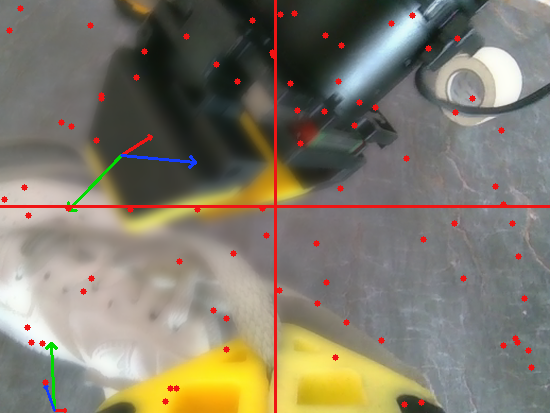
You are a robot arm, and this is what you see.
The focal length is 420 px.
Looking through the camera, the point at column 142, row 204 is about 133 millimetres away.
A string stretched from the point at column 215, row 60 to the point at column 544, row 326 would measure 335 millimetres.
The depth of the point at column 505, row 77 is 365 millimetres.
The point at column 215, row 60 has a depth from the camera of 115 millimetres.
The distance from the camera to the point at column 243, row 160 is 124 millimetres.
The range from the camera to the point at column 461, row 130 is 412 millimetres.
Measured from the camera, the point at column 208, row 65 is 116 millimetres away.
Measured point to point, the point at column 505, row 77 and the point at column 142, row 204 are 357 millimetres apart.
